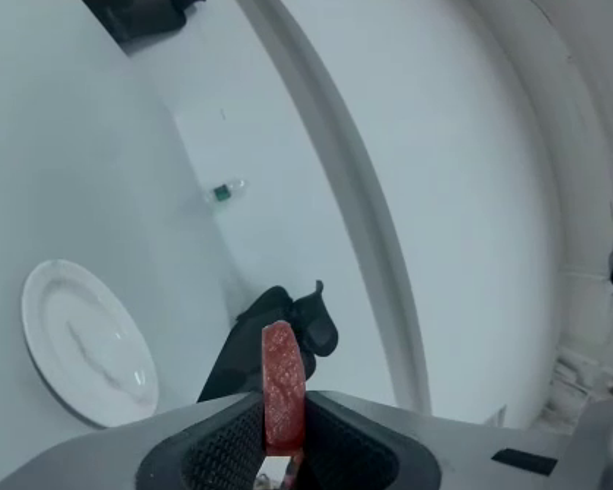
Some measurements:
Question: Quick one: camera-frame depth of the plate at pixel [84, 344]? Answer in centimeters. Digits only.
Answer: 12

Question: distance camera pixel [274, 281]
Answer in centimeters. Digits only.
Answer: 98

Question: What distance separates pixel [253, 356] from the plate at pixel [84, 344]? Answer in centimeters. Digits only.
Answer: 57

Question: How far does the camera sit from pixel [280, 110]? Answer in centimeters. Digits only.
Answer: 100

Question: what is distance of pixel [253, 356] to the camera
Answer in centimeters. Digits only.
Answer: 62

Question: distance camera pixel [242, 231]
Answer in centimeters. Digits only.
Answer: 95

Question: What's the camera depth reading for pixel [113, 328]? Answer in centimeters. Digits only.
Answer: 16

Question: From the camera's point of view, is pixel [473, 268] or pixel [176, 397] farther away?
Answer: pixel [473, 268]

